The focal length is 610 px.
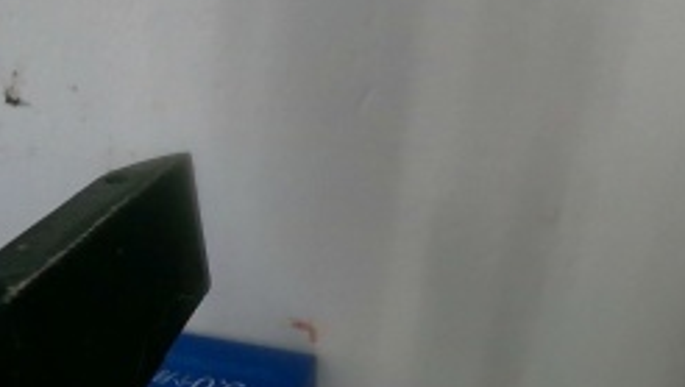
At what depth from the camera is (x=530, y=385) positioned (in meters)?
0.225

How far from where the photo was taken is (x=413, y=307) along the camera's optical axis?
0.225 meters

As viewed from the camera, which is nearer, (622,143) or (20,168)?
(622,143)

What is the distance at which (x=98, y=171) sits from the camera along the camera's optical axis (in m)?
0.238

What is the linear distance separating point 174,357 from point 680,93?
0.200 metres

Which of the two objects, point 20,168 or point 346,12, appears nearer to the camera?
point 346,12

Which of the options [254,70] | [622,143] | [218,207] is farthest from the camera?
[218,207]

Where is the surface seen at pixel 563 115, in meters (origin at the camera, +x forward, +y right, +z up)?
(0.189, 0.073, 0.025)

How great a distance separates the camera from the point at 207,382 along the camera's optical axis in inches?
8.85

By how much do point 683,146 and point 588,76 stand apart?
0.039 metres

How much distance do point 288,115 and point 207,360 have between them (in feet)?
0.316

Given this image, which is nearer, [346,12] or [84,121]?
[346,12]

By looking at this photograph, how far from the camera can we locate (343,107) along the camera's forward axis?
20.6 cm

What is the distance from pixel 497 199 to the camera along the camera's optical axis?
20.4 cm

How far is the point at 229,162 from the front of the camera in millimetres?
223

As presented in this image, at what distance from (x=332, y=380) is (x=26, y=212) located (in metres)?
0.134

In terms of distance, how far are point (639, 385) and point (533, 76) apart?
0.404ft

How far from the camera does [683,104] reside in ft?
0.587

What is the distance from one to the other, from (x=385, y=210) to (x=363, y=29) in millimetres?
63

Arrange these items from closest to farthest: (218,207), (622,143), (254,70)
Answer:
1. (622,143)
2. (254,70)
3. (218,207)

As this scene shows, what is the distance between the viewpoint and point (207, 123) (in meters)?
0.221

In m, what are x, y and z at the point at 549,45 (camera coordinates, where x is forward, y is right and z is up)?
(0.183, 0.066, 0.047)

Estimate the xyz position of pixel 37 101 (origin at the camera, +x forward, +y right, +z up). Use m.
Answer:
(0.234, -0.108, 0.034)
